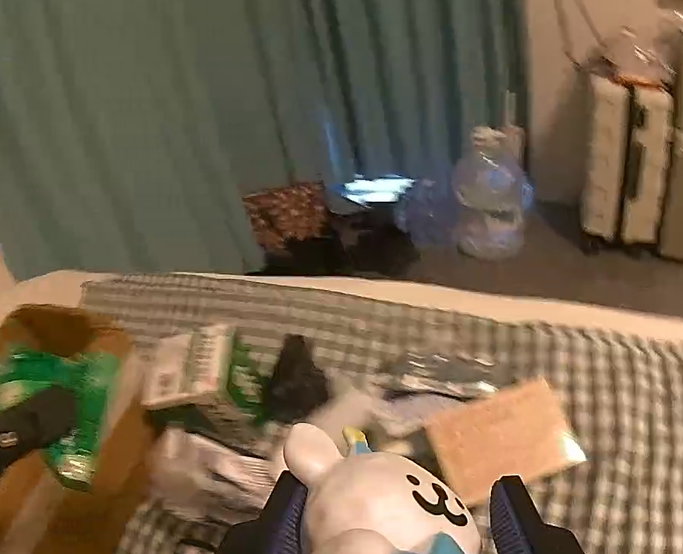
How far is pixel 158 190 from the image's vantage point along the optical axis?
1.237 m

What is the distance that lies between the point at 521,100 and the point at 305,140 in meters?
0.913

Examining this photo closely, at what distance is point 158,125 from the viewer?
1.211m

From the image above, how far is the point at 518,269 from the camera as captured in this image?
1.501 metres

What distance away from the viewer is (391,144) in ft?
6.899

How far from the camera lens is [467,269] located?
154.6 centimetres

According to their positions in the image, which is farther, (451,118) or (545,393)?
(451,118)

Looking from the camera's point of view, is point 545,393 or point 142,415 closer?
point 545,393

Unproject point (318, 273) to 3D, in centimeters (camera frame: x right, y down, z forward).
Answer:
(-8.1, -1.4, 161.7)

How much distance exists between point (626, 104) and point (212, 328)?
4.486ft

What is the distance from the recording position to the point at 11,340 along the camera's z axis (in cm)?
44.9

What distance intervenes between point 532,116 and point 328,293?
1547 millimetres

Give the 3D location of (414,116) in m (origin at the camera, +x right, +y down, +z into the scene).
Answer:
(0.303, -0.723, 1.965)

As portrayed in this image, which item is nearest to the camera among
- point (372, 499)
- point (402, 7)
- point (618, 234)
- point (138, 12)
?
point (372, 499)

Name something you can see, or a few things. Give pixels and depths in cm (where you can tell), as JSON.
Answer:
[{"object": "cardboard box", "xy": [47, 522], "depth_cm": 27.6}, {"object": "green packet", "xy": [85, 394]}, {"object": "carton", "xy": [198, 371], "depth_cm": 36.2}, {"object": "tan card", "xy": [501, 439], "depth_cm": 30.4}]

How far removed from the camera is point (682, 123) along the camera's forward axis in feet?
3.604

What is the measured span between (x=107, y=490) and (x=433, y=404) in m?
0.292

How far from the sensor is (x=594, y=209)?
4.625 ft
